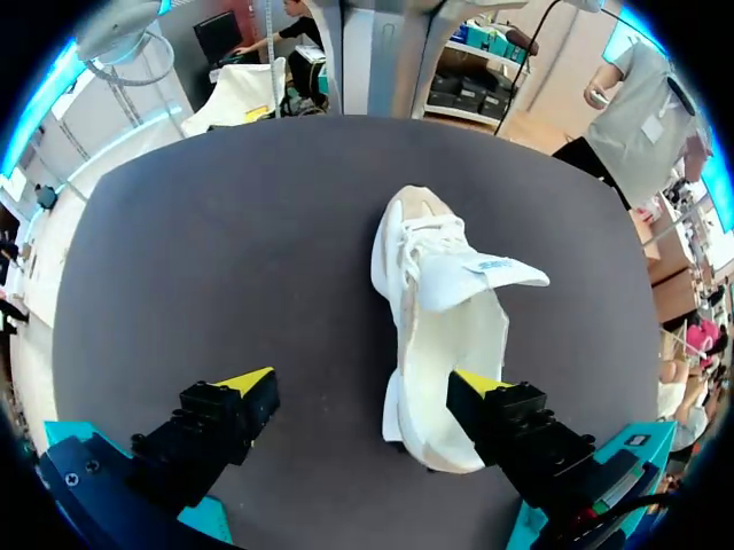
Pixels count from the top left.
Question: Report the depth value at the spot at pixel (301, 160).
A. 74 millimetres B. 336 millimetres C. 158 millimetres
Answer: B

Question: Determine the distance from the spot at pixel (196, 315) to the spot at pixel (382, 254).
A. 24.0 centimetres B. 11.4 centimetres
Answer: A

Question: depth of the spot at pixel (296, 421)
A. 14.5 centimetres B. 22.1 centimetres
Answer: B

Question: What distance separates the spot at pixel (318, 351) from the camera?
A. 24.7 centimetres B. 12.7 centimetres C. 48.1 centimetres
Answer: A

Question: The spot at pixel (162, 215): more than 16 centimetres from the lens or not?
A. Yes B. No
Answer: A

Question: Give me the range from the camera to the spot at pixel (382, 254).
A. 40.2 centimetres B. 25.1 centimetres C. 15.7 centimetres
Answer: B

